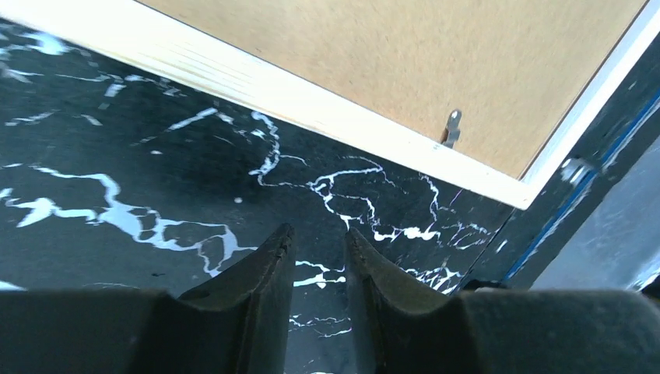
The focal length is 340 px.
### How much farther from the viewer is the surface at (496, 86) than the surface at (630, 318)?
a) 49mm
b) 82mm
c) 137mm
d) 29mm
c

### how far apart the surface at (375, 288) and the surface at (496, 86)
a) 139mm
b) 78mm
a

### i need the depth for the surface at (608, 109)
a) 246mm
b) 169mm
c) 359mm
a

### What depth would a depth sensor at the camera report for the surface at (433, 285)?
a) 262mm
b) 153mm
a

